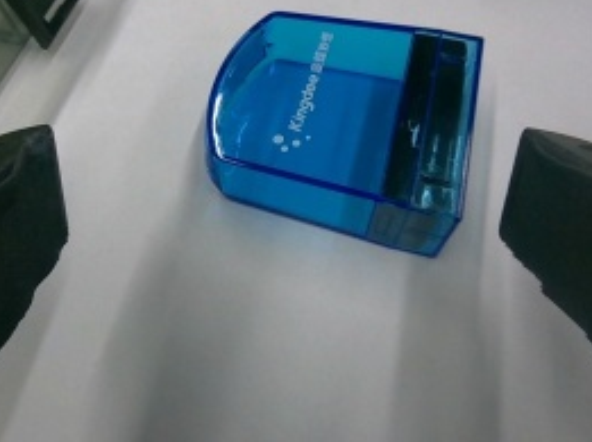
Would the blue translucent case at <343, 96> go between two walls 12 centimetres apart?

Yes

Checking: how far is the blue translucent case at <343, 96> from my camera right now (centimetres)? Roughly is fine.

Looks like 12 centimetres.

